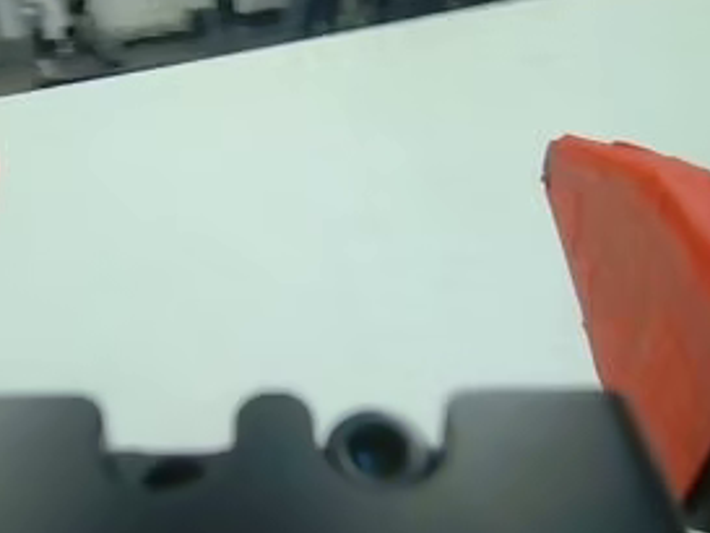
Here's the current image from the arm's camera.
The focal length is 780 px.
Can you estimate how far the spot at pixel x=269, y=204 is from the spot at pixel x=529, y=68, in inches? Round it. Somewhere around 11 in.
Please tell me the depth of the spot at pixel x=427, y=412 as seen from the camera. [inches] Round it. Its depth is about 10 in.
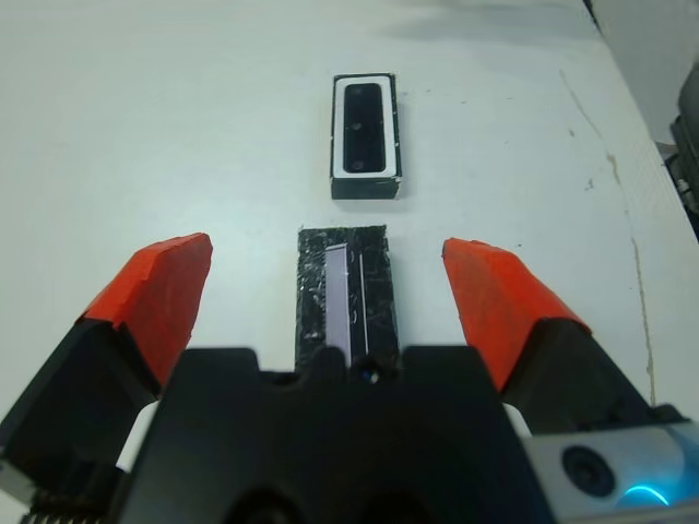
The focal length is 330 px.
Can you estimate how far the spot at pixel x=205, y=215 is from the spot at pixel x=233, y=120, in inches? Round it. Somewhere around 4 in.
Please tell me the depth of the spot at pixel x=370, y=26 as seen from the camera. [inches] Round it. Its depth is about 13 in.
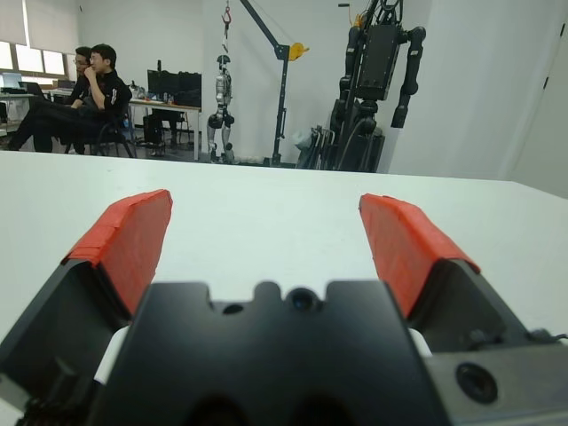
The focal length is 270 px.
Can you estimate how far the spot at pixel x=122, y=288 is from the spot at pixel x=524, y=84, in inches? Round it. Somewhere around 128 in.
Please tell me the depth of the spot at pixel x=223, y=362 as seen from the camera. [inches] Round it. Its depth is about 2 in.
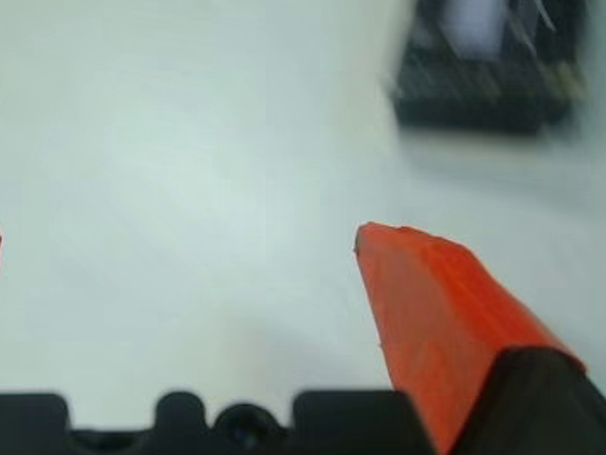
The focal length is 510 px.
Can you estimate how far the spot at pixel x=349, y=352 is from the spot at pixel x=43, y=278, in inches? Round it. Somewhere around 5 in.
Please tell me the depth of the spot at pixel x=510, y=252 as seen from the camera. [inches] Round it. Its depth is about 7 in.
